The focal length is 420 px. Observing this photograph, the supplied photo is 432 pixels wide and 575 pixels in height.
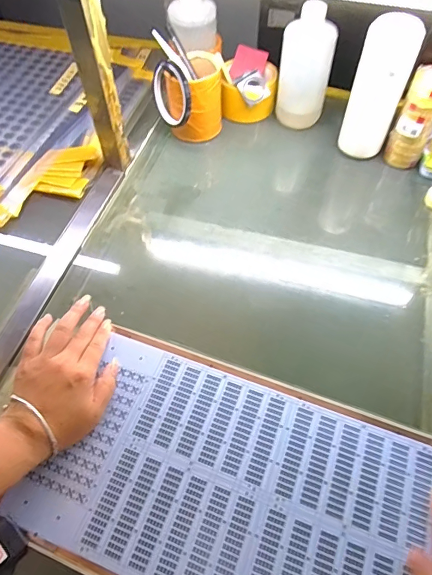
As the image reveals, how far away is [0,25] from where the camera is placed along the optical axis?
2.738 ft

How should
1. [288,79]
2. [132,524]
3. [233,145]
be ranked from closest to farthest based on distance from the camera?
[132,524] → [288,79] → [233,145]

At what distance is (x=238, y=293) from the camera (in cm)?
52.6

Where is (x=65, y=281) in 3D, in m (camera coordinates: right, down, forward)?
(-0.189, -0.007, 0.526)

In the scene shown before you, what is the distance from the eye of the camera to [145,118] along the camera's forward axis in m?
0.69

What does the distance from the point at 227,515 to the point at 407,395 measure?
22.8cm

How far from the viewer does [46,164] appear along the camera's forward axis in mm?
622

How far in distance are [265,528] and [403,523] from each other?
4.93 inches

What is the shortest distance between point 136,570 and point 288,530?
0.14 meters

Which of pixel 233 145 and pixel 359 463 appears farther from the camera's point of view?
pixel 233 145

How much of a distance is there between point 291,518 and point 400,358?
21.2 cm

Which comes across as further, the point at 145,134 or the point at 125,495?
the point at 145,134

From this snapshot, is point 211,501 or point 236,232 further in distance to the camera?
point 236,232

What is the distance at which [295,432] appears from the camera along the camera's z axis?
423 mm

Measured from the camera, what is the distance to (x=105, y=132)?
574 mm

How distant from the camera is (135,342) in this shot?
18.79 inches

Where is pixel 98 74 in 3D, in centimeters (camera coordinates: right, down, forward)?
(-14.2, -25.8, 50.7)

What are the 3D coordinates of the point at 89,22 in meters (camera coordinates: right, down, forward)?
(-0.139, -0.293, 0.464)

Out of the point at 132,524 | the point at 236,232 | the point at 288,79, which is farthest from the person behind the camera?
the point at 288,79

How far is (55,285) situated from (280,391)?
30.0 cm

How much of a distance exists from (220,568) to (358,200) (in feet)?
1.92

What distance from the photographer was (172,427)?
16.78 inches

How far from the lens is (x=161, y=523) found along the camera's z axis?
0.38 meters
